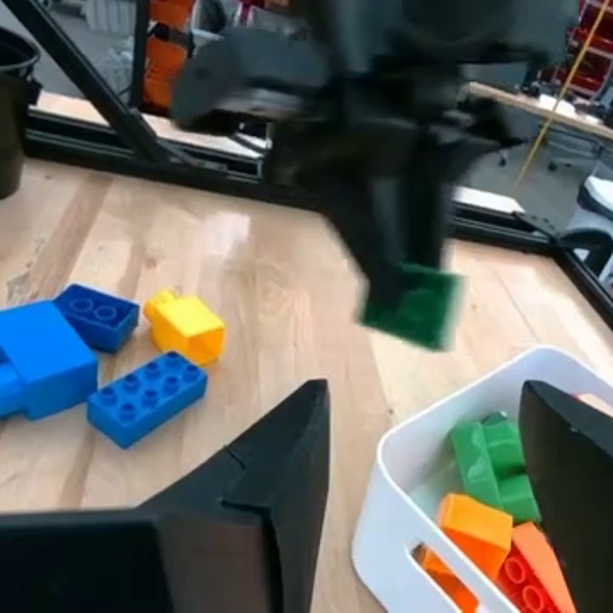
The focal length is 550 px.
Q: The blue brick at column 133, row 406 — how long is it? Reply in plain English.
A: The overall length of the blue brick at column 133, row 406 works out to 64 mm.
